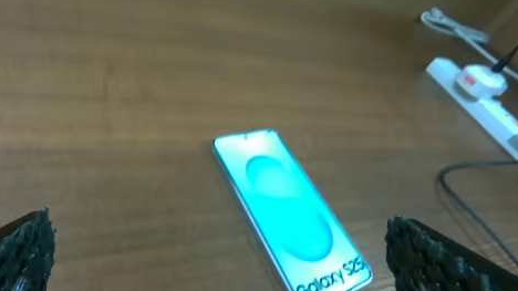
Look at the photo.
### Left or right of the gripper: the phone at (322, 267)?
Right!

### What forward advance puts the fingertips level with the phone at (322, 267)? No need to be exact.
10cm forward.

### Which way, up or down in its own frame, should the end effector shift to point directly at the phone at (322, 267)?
Down.

